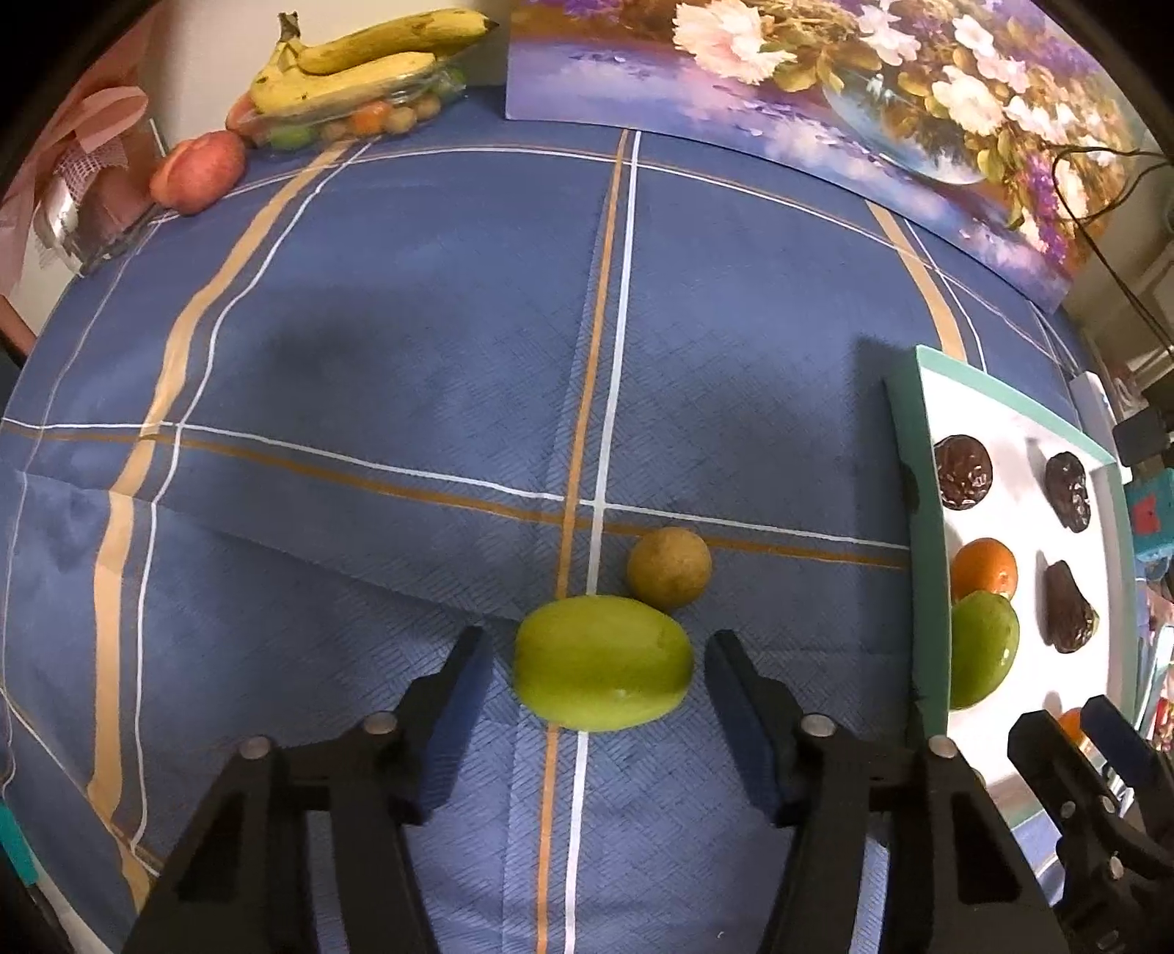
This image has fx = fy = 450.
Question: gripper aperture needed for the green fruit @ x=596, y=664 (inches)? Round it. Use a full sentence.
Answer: Side to side, the width of the green fruit @ x=596, y=664 is about 2 in.

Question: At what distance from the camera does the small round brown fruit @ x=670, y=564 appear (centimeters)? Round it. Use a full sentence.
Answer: The z-distance from the camera to the small round brown fruit @ x=670, y=564 is 13 cm.

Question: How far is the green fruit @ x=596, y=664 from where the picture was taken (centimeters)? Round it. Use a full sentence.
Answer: Along the camera's viewing axis, the green fruit @ x=596, y=664 is 11 cm out.

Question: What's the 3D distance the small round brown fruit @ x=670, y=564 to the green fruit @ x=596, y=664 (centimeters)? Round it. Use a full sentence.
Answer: The straight-line distance between the small round brown fruit @ x=670, y=564 and the green fruit @ x=596, y=664 is 4 cm.

